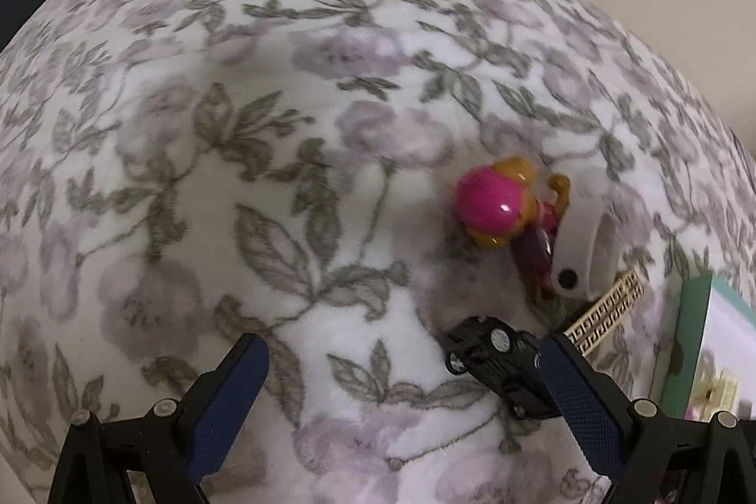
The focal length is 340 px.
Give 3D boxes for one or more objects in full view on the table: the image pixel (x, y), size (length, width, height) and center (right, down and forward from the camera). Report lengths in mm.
1. white plastic ring: [587, 249]; [54, 48, 44]; [106, 3, 152] mm

